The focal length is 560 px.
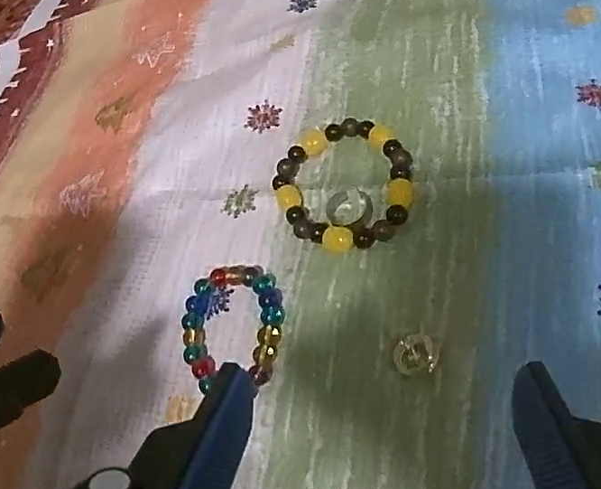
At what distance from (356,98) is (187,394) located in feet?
0.61

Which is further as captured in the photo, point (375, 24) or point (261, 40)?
point (261, 40)

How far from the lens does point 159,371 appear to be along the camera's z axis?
0.867 feet

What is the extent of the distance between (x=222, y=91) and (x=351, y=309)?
0.19 m

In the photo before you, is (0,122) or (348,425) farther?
(0,122)

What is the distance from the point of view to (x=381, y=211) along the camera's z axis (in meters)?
0.26

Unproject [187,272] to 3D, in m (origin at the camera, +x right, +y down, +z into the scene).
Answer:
(-0.060, 0.015, 0.290)

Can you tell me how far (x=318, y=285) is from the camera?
0.26 metres

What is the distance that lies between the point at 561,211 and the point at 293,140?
0.504ft

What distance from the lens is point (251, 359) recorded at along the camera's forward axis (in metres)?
0.25

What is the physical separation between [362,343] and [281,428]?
0.05 meters

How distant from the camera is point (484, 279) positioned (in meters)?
0.23

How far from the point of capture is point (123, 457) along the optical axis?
24.6 cm

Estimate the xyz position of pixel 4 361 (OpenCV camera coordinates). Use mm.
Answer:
(-190, 72, 310)

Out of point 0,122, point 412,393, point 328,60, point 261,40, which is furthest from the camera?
point 0,122

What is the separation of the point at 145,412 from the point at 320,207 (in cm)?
13.5

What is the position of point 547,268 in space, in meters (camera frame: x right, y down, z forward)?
(0.104, 0.011, 0.218)

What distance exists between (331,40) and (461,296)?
20.1 cm

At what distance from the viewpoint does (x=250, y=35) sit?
0.38 m

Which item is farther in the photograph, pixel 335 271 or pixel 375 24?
pixel 375 24

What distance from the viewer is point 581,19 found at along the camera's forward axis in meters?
0.28

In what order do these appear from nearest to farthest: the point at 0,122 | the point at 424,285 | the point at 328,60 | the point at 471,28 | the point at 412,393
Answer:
1. the point at 412,393
2. the point at 424,285
3. the point at 471,28
4. the point at 328,60
5. the point at 0,122

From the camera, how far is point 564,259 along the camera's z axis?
21.7 cm
